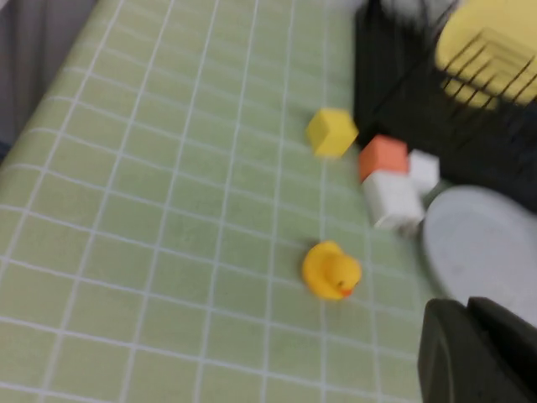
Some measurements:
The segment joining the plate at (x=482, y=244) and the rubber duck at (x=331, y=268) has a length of 222 mm.
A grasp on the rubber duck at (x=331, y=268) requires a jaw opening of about 52 mm.
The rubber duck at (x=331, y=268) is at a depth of 417 mm.
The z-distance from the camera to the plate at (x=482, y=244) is 548 mm.
